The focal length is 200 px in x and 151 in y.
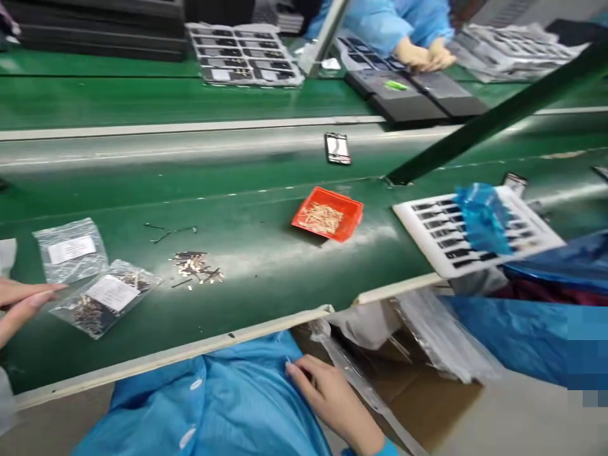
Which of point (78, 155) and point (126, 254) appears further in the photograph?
point (78, 155)

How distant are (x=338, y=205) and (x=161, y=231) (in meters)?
0.421

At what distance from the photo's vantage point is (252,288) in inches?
15.23

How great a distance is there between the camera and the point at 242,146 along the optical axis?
22.04 inches

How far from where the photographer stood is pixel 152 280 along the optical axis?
1.016ft

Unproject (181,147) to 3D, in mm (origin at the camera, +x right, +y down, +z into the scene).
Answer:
(-336, -301, 482)

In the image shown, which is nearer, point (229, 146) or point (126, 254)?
point (126, 254)

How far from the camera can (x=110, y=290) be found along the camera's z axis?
262 millimetres

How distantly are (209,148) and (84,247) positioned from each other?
1.470 ft

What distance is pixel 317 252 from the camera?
1.599 feet

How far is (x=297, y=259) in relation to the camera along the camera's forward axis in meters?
0.457

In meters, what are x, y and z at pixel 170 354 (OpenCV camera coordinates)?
(-0.219, 0.287, 0.287)

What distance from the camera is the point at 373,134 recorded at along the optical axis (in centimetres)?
78.9

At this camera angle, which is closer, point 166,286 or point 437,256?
point 166,286

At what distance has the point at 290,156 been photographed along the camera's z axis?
59.6 cm

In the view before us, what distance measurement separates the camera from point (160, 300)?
0.305 meters

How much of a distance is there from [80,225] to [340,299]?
57.4cm

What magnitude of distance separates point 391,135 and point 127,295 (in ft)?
3.304

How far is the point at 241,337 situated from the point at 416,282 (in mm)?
431

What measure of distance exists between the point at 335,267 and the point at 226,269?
0.247 m

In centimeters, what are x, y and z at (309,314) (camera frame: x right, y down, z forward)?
(0.9, 23.1, 41.6)
